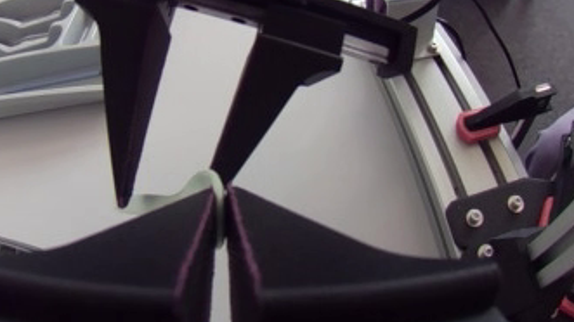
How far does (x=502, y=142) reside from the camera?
12.27 inches

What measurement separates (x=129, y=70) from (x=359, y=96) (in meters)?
0.316

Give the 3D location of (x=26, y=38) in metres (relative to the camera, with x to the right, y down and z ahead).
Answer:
(-0.439, -0.198, 0.537)

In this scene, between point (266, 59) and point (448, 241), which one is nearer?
point (266, 59)

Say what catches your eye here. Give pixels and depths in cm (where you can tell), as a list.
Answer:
- green utensil (200, 182)
- drawer tray (4, 75): 46.1 cm

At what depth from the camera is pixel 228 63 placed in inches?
17.93

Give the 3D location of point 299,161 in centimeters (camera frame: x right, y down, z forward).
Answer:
(1.2, 0.1, 37.3)

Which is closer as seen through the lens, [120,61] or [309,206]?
[120,61]

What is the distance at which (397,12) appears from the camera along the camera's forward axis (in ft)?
1.143

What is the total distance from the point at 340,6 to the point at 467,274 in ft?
0.399

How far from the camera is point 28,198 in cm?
37.6

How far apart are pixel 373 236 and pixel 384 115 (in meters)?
0.130

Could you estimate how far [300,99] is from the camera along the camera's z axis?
41.4 centimetres

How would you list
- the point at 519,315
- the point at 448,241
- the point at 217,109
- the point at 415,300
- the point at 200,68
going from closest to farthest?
the point at 415,300 → the point at 519,315 → the point at 448,241 → the point at 217,109 → the point at 200,68

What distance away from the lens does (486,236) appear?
0.266 m

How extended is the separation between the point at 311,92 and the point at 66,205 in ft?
0.949

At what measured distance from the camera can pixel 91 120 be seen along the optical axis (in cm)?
42.9

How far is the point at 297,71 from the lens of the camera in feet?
0.427
